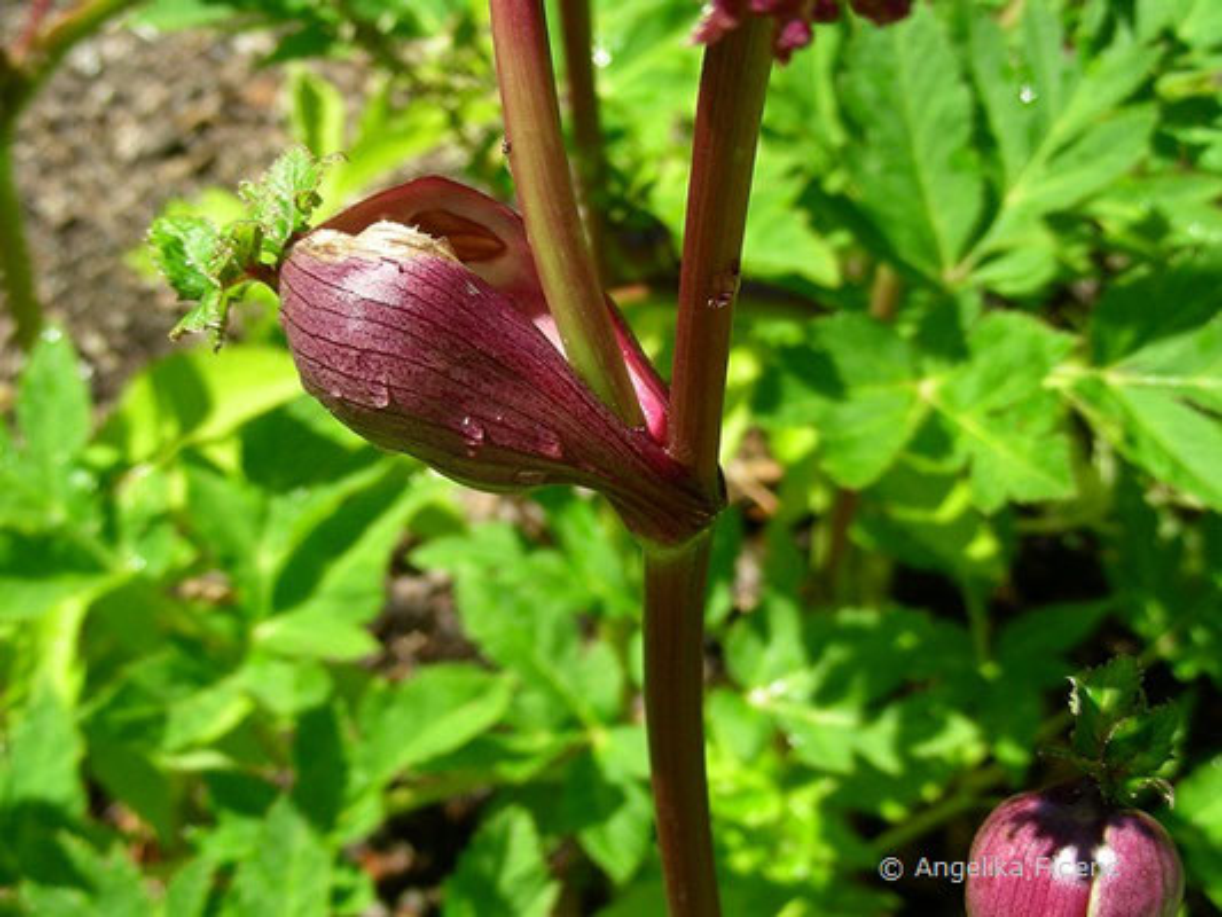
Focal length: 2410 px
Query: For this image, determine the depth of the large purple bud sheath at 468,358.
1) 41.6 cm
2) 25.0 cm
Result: 1)
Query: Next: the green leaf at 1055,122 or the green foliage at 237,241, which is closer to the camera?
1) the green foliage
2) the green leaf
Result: 1)
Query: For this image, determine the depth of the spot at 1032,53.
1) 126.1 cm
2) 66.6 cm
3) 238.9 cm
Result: 2)
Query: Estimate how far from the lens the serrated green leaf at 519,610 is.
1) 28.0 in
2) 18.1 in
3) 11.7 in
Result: 1)
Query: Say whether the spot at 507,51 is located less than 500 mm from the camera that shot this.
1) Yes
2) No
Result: 1)
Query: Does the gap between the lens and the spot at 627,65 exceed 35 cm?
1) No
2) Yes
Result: 2)
